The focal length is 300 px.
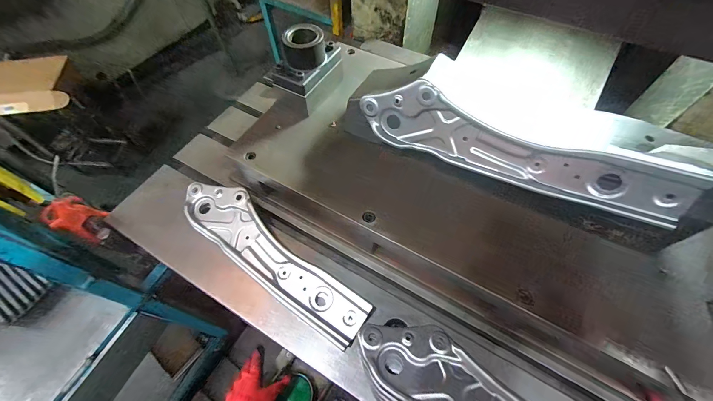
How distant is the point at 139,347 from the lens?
867 millimetres

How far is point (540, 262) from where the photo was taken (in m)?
0.461

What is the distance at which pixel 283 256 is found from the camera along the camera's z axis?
56.5 centimetres

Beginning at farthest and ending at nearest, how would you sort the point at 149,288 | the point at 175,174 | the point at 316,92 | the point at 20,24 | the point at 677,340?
1. the point at 20,24
2. the point at 149,288
3. the point at 175,174
4. the point at 316,92
5. the point at 677,340

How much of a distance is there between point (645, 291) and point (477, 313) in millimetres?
228

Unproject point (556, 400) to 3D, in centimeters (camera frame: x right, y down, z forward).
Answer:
(26.2, 26.1, 39.8)

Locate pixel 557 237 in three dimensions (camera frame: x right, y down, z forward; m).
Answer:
(0.304, 0.056, 0.462)

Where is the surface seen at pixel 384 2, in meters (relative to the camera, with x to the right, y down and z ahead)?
(0.076, -0.535, 0.823)

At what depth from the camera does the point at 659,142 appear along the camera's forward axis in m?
0.387

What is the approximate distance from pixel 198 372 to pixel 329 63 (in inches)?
52.18

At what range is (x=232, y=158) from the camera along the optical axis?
577mm

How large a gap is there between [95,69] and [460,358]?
100.85 inches

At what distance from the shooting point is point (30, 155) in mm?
1808

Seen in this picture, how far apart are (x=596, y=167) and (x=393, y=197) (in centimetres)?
29.3

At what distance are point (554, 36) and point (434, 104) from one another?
88.4cm

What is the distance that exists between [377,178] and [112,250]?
654 millimetres

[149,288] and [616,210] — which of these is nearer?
[616,210]

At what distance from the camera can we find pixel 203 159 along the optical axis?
0.767m

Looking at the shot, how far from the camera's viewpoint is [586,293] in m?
0.432

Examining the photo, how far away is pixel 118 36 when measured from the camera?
203.3 centimetres

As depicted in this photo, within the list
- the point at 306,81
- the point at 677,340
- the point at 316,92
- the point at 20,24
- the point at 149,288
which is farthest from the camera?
the point at 20,24

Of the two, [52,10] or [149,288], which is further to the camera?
[52,10]

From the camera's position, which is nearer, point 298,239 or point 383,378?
point 383,378
